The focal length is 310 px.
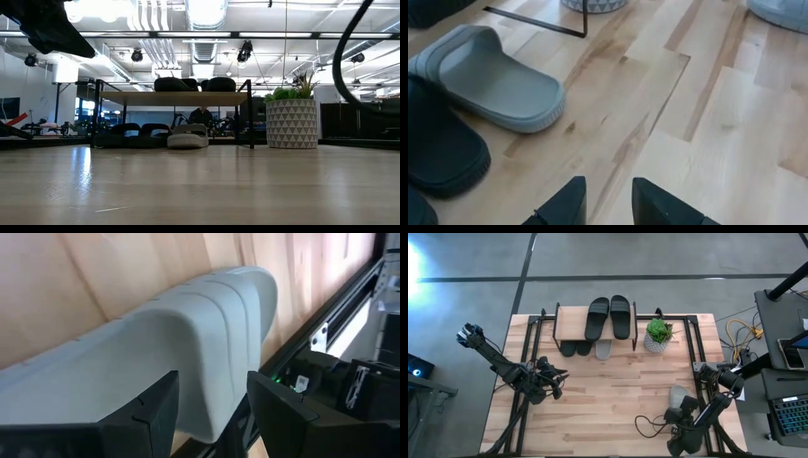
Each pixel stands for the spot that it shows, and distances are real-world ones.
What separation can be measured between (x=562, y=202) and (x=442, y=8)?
0.19m

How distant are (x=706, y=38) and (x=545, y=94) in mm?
286

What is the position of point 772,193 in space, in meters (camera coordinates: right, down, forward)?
(0.164, 0.081, 0.313)

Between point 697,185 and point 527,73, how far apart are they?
0.23 m

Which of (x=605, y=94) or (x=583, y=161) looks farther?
(x=605, y=94)

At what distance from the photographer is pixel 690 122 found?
37.2 cm

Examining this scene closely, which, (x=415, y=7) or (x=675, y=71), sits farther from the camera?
(x=675, y=71)

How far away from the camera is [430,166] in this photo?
27.3cm

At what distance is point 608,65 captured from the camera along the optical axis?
0.43 meters

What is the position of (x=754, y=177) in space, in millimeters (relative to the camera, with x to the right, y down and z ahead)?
(151, 68, 325)

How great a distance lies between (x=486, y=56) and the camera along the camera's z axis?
0.39 meters

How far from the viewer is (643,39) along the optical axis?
0.48m

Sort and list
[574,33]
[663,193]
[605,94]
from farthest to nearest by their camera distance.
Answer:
1. [574,33]
2. [605,94]
3. [663,193]

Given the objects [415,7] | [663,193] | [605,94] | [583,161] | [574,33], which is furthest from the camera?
[574,33]

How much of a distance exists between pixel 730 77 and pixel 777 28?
6.91 inches

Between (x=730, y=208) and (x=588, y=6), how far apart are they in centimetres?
37.5

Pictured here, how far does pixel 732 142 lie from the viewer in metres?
0.36

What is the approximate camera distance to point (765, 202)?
1.004 ft

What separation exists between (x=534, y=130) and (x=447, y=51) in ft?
0.45

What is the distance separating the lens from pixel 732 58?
46.7 centimetres

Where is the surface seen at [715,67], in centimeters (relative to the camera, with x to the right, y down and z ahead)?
(15.1, -6.2, 45.2)

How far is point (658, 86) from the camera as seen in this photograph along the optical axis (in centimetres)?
41.3
